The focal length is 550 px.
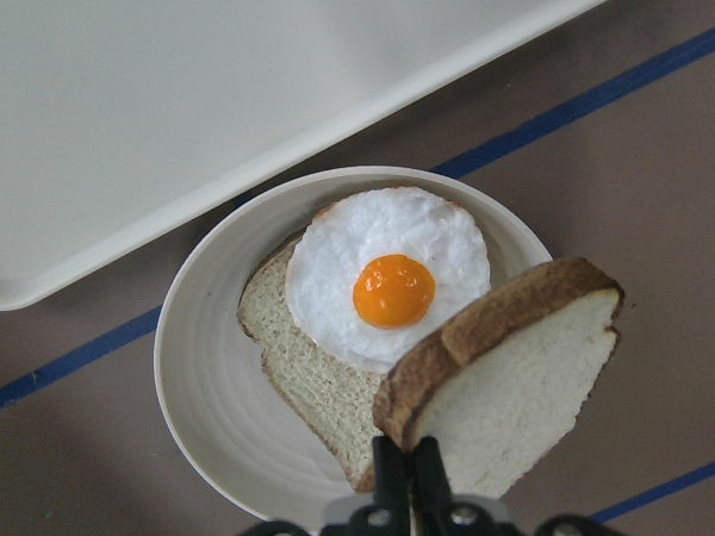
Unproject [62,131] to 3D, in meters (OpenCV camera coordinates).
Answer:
(-0.127, -0.059, 0.240)

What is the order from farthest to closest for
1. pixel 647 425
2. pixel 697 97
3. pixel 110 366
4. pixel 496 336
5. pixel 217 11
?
pixel 647 425 > pixel 110 366 > pixel 697 97 > pixel 217 11 > pixel 496 336

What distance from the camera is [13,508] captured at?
30.8 cm

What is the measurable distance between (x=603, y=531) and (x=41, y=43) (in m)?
0.26

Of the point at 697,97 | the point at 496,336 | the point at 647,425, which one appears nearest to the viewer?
the point at 496,336

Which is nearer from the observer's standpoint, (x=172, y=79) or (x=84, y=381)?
(x=172, y=79)

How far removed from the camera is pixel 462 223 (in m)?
0.24

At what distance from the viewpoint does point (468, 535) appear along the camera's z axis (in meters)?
0.11

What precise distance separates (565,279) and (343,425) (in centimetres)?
15.7

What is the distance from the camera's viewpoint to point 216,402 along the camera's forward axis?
0.916ft

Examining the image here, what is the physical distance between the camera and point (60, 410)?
28.8 cm

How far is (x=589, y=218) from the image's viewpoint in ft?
0.88

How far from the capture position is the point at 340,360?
0.854 feet

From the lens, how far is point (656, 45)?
0.796 feet

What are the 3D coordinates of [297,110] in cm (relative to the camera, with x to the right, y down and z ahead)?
(-2.6, -6.9, 24.1)

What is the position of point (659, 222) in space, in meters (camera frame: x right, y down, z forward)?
(0.151, -0.023, 0.272)

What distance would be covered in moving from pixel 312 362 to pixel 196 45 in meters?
0.15

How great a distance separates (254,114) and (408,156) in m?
0.07

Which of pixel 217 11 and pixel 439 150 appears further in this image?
pixel 439 150

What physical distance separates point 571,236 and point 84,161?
0.755 ft

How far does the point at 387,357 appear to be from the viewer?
0.844ft

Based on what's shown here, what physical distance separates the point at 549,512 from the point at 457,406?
23.1cm

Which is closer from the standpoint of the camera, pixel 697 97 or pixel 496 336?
pixel 496 336
